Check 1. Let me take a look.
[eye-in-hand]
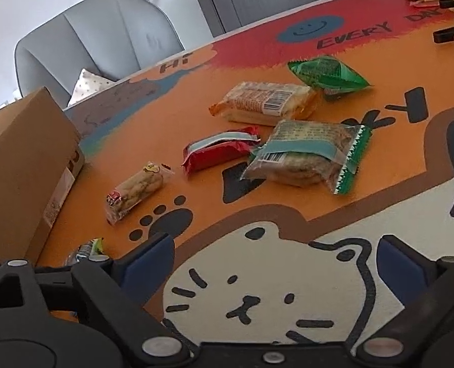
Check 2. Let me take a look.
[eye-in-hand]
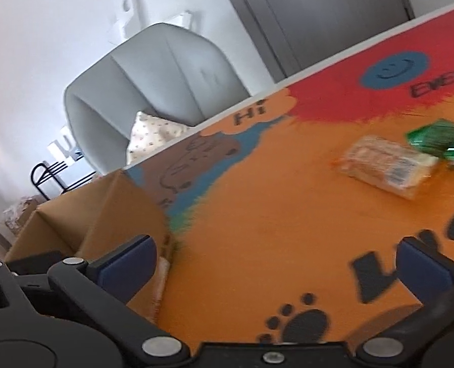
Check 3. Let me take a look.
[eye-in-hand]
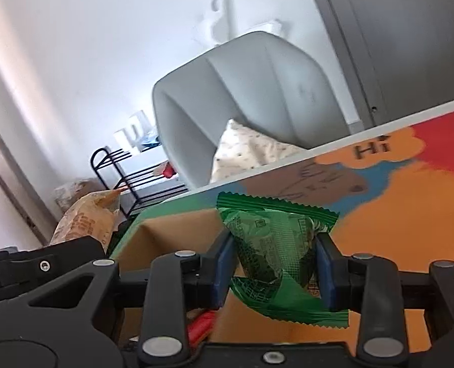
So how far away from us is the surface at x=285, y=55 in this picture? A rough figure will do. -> 95 centimeters.
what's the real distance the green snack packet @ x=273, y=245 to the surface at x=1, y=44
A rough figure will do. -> 288 centimeters.
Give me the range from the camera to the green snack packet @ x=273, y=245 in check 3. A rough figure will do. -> 13 centimeters.
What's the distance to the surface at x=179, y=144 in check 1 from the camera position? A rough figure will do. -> 36 centimeters.
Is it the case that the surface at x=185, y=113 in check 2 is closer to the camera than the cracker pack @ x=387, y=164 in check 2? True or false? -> False.
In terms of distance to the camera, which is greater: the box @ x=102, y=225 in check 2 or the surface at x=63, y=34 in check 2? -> The surface at x=63, y=34 in check 2.
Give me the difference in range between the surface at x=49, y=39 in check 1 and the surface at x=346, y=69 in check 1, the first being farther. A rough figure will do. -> 64 centimeters.
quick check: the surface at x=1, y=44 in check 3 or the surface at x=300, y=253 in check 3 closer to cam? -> The surface at x=300, y=253 in check 3.
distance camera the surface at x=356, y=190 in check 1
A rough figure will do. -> 22 centimeters.
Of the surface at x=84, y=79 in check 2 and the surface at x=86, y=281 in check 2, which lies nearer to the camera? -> The surface at x=86, y=281 in check 2.
